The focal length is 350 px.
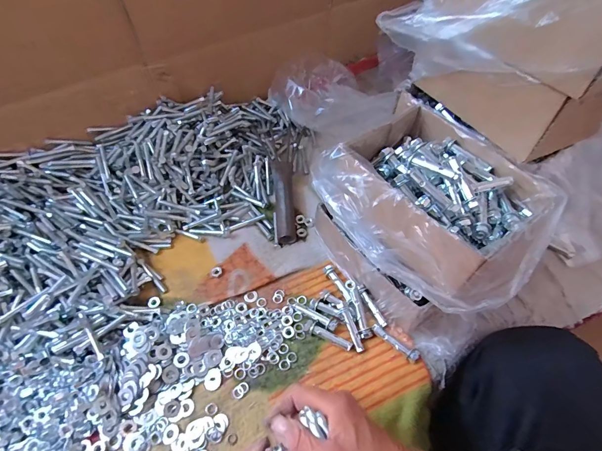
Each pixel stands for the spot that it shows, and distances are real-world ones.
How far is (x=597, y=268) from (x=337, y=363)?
0.367 meters

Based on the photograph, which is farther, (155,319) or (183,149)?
(183,149)

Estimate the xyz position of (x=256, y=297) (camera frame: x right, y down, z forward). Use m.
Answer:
(-0.056, 0.090, 0.435)

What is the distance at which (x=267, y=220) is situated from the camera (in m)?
0.492

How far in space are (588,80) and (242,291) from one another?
383mm

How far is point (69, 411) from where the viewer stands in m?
0.349

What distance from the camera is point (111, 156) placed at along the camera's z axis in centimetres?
51.0

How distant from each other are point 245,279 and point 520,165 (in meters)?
0.330

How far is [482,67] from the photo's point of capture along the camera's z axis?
0.323m

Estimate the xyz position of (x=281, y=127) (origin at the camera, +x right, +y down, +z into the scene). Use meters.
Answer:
(-0.033, -0.168, 0.596)

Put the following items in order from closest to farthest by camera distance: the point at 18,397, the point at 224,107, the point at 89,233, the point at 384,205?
the point at 384,205, the point at 18,397, the point at 89,233, the point at 224,107

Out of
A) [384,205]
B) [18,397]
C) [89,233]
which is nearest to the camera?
[384,205]

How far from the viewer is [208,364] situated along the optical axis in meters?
0.385

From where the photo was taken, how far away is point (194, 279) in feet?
1.473

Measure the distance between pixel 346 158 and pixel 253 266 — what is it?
0.197 m

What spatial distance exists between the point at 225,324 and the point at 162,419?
0.111 meters

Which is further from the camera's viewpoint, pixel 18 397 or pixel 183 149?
pixel 183 149

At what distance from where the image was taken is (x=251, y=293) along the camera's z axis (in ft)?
1.438

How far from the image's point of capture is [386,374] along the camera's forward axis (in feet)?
1.234

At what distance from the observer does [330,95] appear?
23.37 inches

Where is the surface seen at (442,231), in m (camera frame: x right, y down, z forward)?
(0.118, 0.005, 0.291)

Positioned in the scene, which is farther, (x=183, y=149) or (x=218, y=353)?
(x=183, y=149)

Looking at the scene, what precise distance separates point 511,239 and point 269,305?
0.883ft
